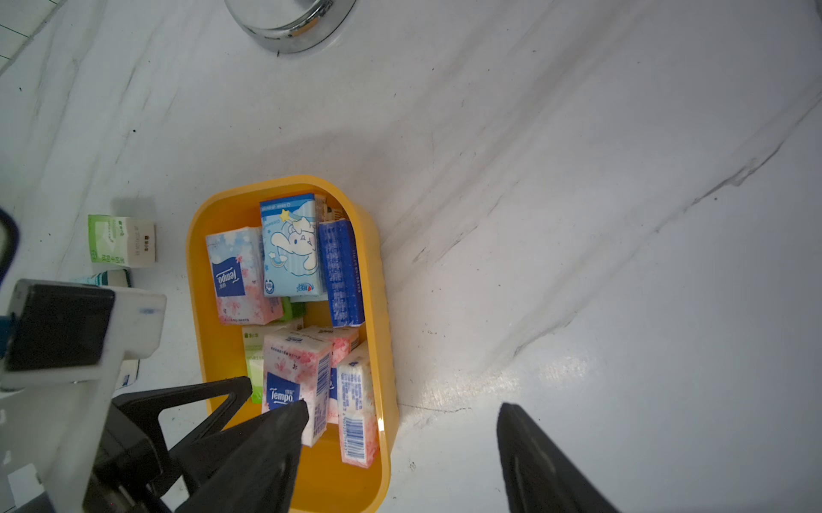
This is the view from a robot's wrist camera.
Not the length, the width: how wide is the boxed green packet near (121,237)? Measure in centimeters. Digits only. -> 5.0
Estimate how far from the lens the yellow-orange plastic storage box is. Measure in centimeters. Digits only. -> 23.8
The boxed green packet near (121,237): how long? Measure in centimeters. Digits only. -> 7.2
